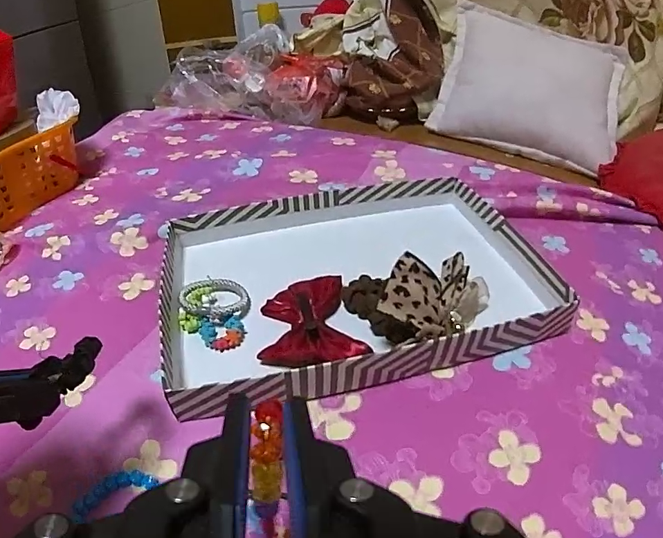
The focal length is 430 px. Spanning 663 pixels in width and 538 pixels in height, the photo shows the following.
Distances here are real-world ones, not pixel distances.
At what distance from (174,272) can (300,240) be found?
0.134 meters

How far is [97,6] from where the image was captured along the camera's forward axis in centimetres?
134.3

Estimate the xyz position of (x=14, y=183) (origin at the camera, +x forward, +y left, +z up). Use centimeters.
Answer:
(49.8, 46.9, 14.1)

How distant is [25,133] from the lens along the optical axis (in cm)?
49.8

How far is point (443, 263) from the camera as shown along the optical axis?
0.372 m

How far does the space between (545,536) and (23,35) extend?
5.311ft

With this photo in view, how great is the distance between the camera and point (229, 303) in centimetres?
35.9

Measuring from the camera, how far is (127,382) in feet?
0.944

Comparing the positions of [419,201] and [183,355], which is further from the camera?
[419,201]

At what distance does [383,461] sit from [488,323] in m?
0.156

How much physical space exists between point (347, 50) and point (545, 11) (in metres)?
0.495

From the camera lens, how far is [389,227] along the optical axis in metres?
0.453

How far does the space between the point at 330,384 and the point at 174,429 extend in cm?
11.1

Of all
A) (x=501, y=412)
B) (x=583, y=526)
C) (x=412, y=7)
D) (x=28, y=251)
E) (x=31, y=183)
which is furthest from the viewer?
(x=412, y=7)

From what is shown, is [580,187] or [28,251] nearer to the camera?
[28,251]

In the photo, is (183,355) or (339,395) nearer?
(339,395)

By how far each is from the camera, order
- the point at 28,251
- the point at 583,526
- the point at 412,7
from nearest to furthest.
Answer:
the point at 583,526, the point at 28,251, the point at 412,7

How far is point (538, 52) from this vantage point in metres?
0.762

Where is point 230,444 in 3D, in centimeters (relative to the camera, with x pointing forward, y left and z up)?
(8.8, 2.2, -4.0)

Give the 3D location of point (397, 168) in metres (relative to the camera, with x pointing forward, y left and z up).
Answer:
(0.580, -0.095, 0.141)

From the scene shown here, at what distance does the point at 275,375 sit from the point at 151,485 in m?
0.105

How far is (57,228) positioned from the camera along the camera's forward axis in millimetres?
489

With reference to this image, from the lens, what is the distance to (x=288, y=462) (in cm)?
9.1
